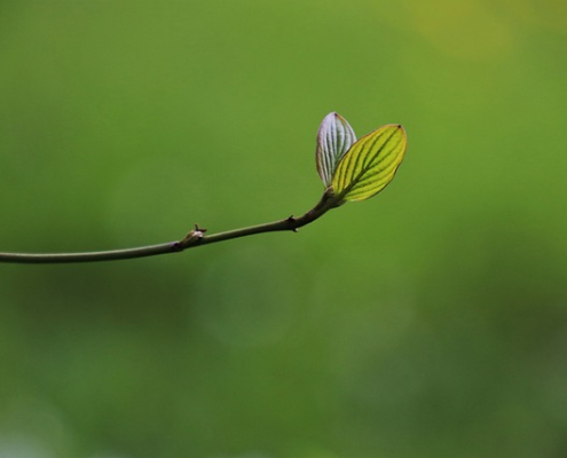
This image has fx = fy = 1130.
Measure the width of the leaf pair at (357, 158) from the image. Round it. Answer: 3 centimetres.
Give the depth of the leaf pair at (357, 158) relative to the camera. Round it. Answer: 38 centimetres.
